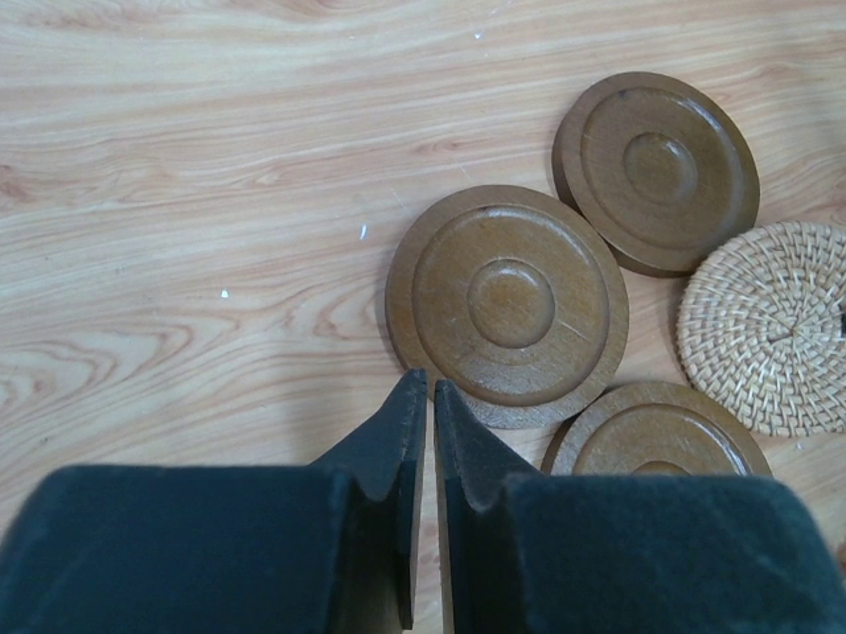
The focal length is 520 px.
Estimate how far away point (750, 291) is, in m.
0.249
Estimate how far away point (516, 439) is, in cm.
22.1
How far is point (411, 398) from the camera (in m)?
0.120
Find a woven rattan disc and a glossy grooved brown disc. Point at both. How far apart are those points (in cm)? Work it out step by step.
Woven rattan disc: pixel (762, 320), depth ≈ 24.8 cm
Glossy grooved brown disc: pixel (506, 303), depth ≈ 23.0 cm
Offset in the image plane ≈ 12.7 cm
Depth offset = 24.8 - 23.0 = 1.8 cm
Distance = sqrt(offset in the image plane^2 + depth offset^2) = sqrt(12.7^2 + 1.8^2) = 12.8 cm
